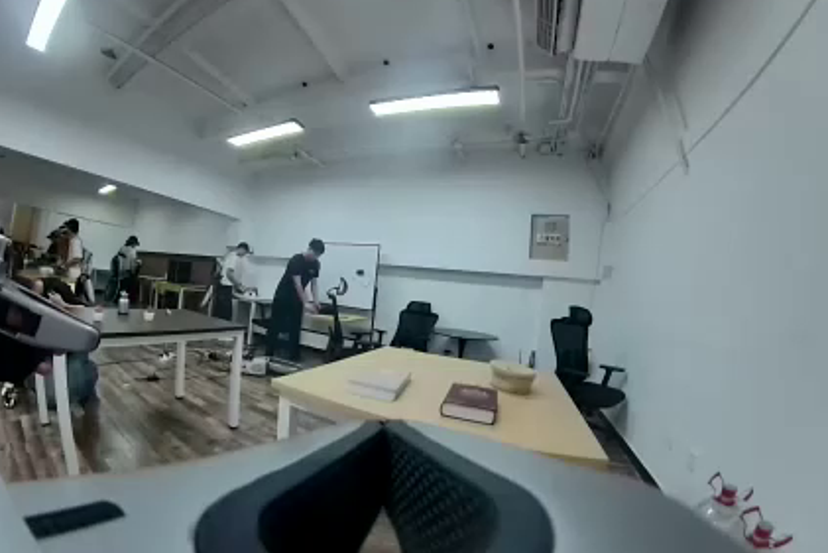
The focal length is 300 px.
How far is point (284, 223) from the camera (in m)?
4.815
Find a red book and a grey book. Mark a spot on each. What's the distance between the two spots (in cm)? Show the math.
Red book: at (469, 404), depth ≈ 78.9 cm
Grey book: at (382, 384), depth ≈ 90.7 cm
Offset across the image ≈ 24.8 cm
Depth offset = 90.7 − 78.9 = 11.8 cm
Straight-line distance = √(offset across the image² + depth offset²) = √(24.8² + 11.8²) = 27.5 cm
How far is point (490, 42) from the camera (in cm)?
216.4
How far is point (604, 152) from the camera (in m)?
2.831
